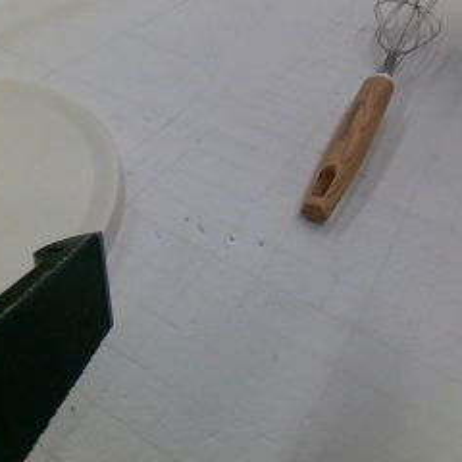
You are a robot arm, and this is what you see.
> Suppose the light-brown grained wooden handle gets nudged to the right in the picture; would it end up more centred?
no
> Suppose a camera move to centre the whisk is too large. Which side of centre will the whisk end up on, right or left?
left
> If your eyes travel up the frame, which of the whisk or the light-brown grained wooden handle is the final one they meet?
the whisk
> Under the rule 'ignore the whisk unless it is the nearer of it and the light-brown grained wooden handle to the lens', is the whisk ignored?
yes
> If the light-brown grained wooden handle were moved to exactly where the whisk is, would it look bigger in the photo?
no
